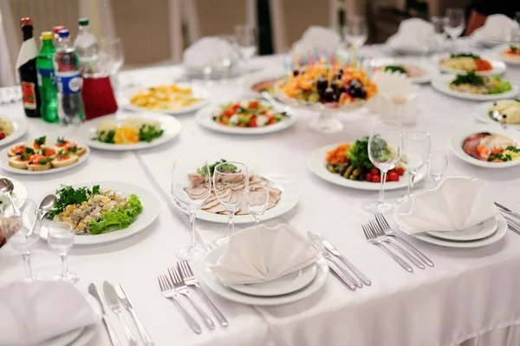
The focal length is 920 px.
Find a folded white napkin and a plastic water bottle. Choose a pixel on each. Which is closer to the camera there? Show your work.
Folded white napkin: pixel (263, 255), depth ~ 174.6 cm
Plastic water bottle: pixel (68, 81), depth ~ 251.6 cm
Depths: 174.6 < 251.6
Closer: folded white napkin
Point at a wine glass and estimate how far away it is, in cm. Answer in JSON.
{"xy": [191, 198], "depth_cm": 184.0}
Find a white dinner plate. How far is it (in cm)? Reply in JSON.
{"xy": [255, 299], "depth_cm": 169.3}
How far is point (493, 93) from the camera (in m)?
2.831
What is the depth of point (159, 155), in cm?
240.9
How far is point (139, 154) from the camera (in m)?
2.415
